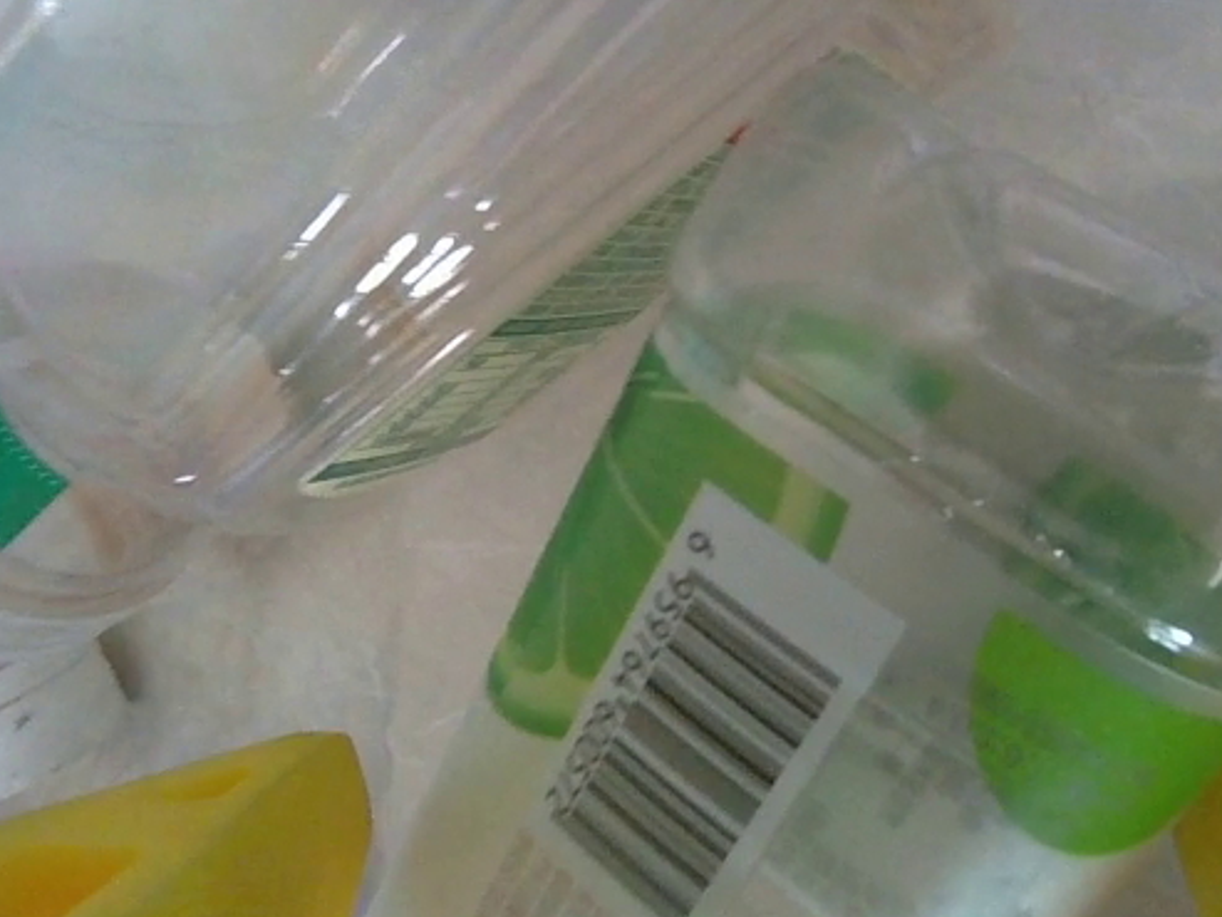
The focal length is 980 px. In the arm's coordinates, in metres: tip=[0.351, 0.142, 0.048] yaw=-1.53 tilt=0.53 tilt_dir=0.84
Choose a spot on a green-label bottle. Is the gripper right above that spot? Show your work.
Green-label bottle: at (789, 707)
Going straight down, the gripper lands at: (767, 779)
Gap right in the image ≈ 0.011 m
Gap up in the image ≈ 0.018 m
Image right, in the arm's axes = (cos(yaw), sin(yaw)) = (cos(-1.53), sin(-1.53)) = (0.041, -0.999)
Image up, in the arm's axes = (-sin(yaw), cos(yaw)) = (0.999, 0.041)
Move = gap right × image right + gap up × image up = 0.011 × (0.041, -0.999) + 0.018 × (0.999, 0.041) = (0.018, -0.010) m
Target = tip + move = (0.351, 0.142) + (0.018, -0.010) = (0.369, 0.132) m
Distance to move = √(0.018² + (-0.010)²) = 0.021 m
Lined up (within 0.02 m)? 0.021 ≥ 0.02, so no
